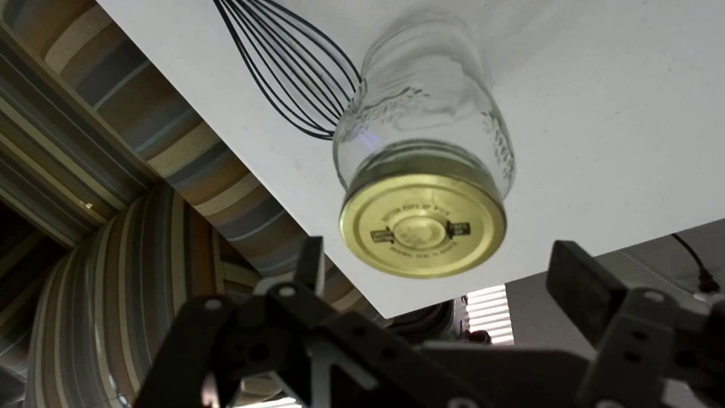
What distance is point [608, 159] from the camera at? It's about 330 millimetres away.
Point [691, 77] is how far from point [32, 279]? Somewhere around 1078 millimetres.
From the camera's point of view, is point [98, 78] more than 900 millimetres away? nope
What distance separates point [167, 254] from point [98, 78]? My estimate is 256 millimetres.
